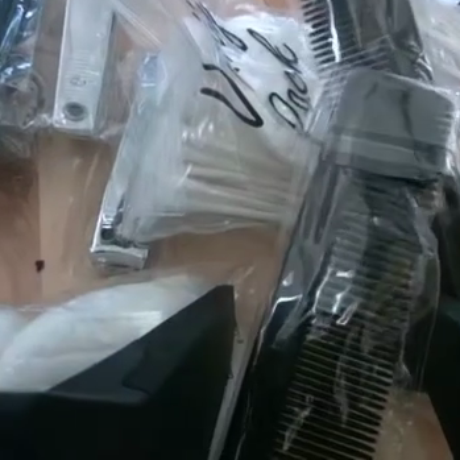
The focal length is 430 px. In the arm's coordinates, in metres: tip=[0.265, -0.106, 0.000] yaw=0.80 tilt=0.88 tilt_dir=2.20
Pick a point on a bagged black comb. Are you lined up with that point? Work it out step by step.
Bagged black comb: pixel (360, 236)
Spot straight below the gripper: (329, 301)
Offset right in the picture ≈ -0.001 m
Offset up in the picture ≈ 0.005 m
Picture right, in the arm's axes = (cos(yaw), sin(yaw)) = (cos(0.80), sin(0.80)) = (0.697, 0.717)
Picture up, in the arm's axes = (-sin(yaw), cos(yaw)) = (-0.717, 0.697)
Move = offset right × picture right + offset up × picture up = -0.001 × (0.697, 0.717) + 0.005 × (-0.717, 0.697) = (-0.004, 0.003) m
Target = tip + move = (0.265, -0.106) + (-0.004, 0.003) = (0.261, -0.103) m
Length of the move = √((-0.004)² + 0.003²) = 0.005 m
Lined up (within 0.02 m)? 0.005 < 0.02, so yes
